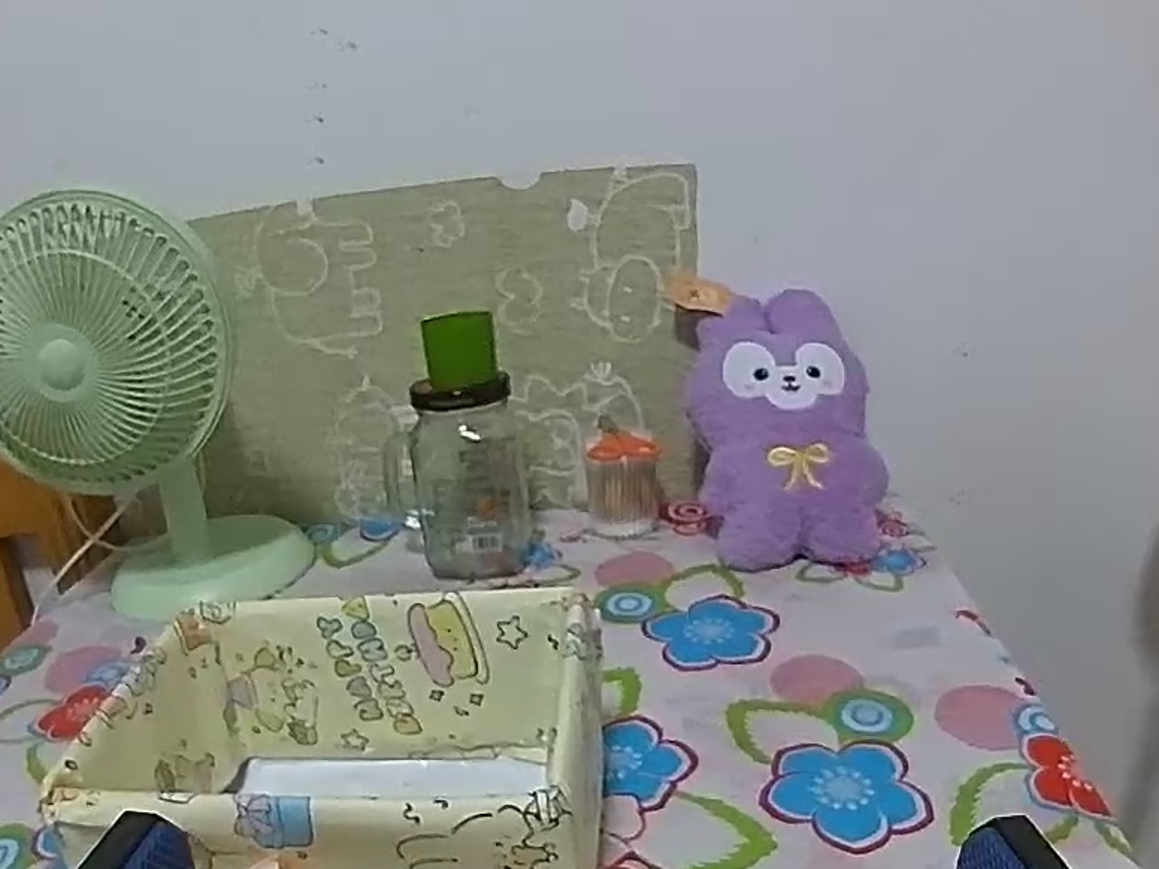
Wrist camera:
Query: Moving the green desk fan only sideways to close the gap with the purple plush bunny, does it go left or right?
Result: Right
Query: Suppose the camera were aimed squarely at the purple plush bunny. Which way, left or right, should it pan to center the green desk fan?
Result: Left
